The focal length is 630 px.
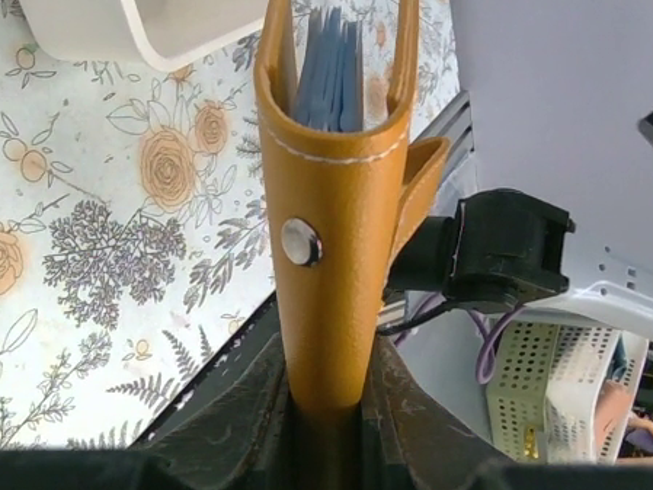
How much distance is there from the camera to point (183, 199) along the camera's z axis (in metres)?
0.33

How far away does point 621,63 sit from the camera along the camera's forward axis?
67.8 centimetres

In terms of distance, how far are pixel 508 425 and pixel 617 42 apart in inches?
21.00

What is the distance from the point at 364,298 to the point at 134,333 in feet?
0.78

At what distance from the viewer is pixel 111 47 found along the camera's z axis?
229mm

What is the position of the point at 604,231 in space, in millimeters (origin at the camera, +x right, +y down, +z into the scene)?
(350, -16, 779)

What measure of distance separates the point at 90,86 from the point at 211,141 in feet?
0.28

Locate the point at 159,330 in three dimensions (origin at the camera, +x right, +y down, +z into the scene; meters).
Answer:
(-0.085, 0.044, 0.319)

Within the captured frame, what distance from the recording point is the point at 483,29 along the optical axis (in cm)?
72.2

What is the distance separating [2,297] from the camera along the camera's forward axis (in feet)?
0.80

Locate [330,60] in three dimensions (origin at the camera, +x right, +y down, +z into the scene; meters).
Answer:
(0.001, -0.026, 0.091)

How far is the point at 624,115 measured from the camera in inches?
27.59

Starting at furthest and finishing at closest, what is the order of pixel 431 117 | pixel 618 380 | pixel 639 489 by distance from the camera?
pixel 618 380 > pixel 431 117 > pixel 639 489

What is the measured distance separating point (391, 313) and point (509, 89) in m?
0.34

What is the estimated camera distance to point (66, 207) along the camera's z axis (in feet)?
0.88

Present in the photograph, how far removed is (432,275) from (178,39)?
283mm

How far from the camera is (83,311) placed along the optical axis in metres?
0.28

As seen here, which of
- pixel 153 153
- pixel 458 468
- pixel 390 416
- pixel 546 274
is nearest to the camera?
pixel 458 468

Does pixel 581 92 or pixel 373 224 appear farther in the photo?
pixel 581 92

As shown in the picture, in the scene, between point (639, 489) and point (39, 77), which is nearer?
point (639, 489)

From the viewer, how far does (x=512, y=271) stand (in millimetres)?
434

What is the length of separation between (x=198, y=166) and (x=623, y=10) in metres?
0.53

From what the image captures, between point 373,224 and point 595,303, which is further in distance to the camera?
point 595,303
